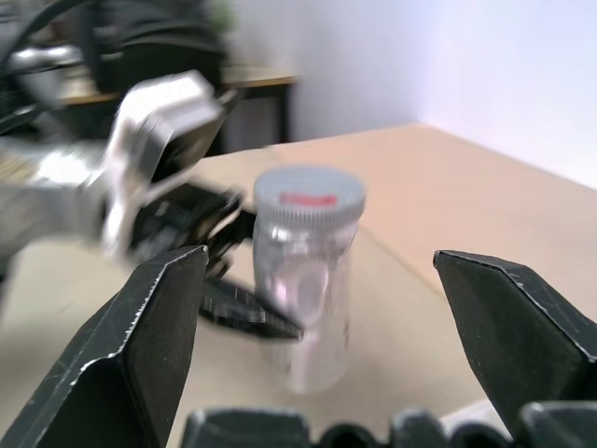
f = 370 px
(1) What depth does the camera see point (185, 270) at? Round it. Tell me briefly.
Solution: Depth: 0.08 m.
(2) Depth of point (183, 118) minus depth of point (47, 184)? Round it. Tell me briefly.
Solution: Depth difference is -0.04 m.
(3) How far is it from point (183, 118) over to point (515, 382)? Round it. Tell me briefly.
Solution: Close to 0.15 m.
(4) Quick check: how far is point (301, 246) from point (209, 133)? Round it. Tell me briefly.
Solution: They're about 0.07 m apart.
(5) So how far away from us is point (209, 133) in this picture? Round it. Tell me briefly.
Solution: That's 0.18 m.
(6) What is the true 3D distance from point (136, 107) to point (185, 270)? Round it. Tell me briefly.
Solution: Looks like 0.10 m.
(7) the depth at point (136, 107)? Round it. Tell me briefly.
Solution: 0.15 m or so.
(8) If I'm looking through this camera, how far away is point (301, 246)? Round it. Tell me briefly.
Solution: Estimated at 0.18 m.
